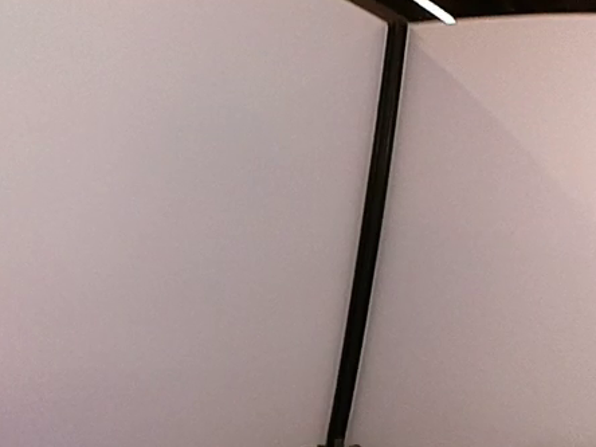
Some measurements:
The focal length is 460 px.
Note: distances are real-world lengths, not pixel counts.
Point [528, 129] lies at a distance from point [164, 357] of about 68.6 cm.
From point [87, 298] to point [510, 161] it is 68.5 cm.
Between point [510, 161] and point [168, 146], the one closer to the camera is point [168, 146].
A string stretched from point [132, 318] to point [168, 146] would measure 24.6 cm.
Ranking point [388, 118] and point [164, 357] by depth, the farther comes out as point [388, 118].
Of point [87, 298] and point [528, 129], the lower depth value goes to point [87, 298].
Point [132, 318] lies at roughly 61.7 cm from the camera.
